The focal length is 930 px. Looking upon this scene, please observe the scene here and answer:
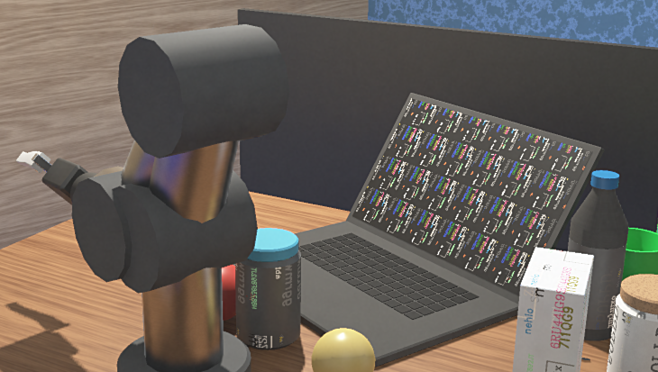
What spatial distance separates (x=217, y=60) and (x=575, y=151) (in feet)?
1.850

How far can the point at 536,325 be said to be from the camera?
0.874m

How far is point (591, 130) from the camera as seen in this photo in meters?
1.516

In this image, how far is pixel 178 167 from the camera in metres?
0.844

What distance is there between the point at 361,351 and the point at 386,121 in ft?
2.621

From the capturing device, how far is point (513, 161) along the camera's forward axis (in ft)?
4.085

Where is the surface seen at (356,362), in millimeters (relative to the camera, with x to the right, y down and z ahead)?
(28, 179, 940)

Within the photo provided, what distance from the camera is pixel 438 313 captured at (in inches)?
44.43

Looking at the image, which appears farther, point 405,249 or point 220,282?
point 405,249

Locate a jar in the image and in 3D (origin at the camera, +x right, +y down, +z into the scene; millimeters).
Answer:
(269,292), at (-65, 118, 1028)

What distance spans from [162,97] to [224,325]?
0.403m

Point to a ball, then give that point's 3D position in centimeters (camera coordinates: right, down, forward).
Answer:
(342, 360), at (1.4, 17.6, 93.8)

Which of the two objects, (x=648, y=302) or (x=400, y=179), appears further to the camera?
(x=400, y=179)

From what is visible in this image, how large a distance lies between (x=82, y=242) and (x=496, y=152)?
0.586 m

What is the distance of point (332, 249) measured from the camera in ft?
4.304

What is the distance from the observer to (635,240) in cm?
118.6

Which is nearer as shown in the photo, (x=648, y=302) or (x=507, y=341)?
(x=648, y=302)

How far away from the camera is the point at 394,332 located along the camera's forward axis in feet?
3.536

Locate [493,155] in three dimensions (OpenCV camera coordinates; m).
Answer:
(0.224, -0.042, 1.273)
